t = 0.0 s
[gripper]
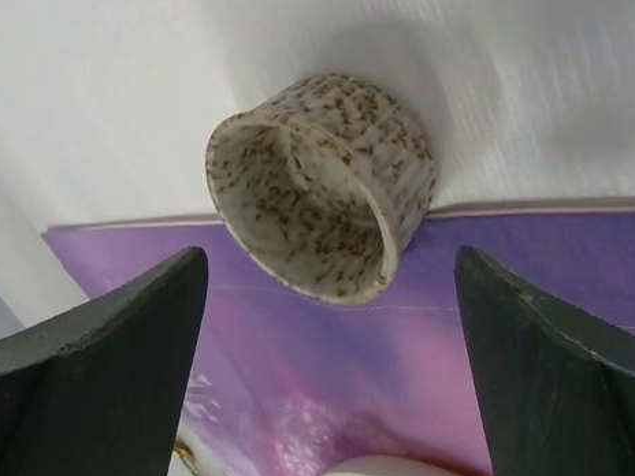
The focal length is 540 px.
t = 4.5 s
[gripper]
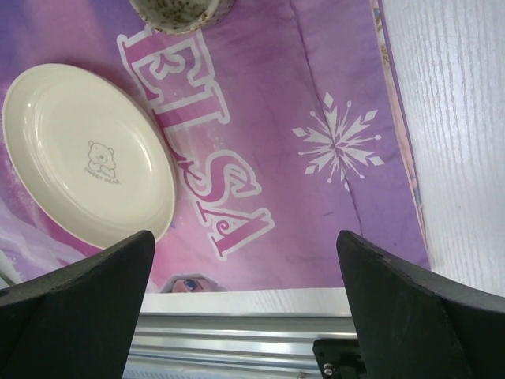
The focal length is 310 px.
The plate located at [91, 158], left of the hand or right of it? left
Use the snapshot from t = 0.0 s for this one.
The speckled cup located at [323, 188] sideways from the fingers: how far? My estimate is 0.3cm left.
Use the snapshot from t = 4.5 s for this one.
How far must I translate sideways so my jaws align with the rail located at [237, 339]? 1.6cm left or so.
